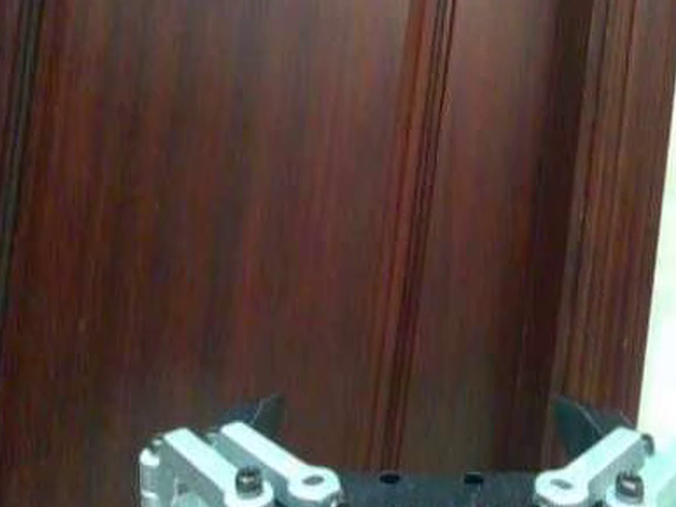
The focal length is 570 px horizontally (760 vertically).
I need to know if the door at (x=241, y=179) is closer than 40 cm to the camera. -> No
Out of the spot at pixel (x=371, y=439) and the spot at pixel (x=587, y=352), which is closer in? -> The spot at pixel (x=587, y=352)
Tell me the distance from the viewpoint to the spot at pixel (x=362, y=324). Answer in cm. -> 59.9 cm
